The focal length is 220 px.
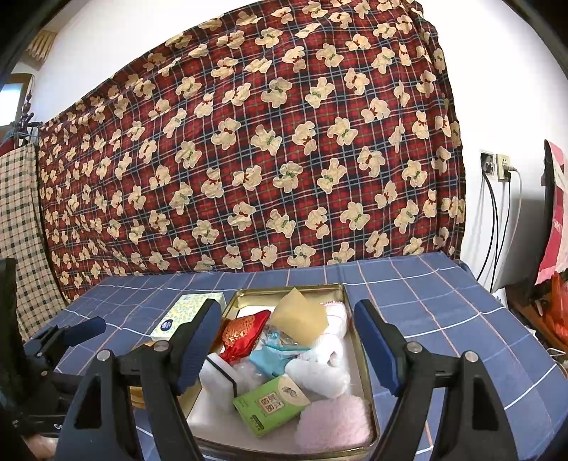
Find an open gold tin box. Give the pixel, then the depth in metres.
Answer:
(259,292), 0.394 metres

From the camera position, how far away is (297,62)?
14.91 inches

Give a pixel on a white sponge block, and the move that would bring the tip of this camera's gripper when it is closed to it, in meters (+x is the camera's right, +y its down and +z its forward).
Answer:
(220,376), offset (-0.071, 0.103, 0.063)

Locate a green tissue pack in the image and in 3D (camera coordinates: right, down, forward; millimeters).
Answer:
(273, 404), at (-13, 162, 177)

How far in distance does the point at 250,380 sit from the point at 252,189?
0.415m

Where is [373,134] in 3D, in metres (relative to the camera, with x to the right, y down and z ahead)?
(0.208, -0.265, 0.447)

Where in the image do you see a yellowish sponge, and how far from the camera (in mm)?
(302,319), 241 mm

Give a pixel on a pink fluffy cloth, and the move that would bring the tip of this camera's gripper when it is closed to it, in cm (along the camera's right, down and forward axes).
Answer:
(334, 422), offset (4.3, 12.8, 1.8)

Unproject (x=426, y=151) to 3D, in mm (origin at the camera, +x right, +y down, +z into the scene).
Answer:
(365, -243, 449)

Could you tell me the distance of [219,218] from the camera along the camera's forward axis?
0.536 m

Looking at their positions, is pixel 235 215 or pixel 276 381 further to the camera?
pixel 235 215

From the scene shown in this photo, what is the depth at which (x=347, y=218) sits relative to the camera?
530 mm

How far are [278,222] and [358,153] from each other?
0.868ft

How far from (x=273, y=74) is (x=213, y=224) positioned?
406mm

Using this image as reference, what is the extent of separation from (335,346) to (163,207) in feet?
1.756

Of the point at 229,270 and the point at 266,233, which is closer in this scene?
the point at 266,233

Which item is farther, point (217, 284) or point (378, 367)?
point (217, 284)

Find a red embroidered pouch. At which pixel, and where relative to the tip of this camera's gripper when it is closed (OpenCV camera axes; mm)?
(245, 333), offset (-58, 88, 151)

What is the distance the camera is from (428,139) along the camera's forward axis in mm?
440

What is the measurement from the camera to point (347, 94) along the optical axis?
1.388 ft

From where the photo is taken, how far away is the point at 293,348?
0.252 m

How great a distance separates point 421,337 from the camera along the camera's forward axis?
10.52 inches

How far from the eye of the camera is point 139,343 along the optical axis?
1.030 feet
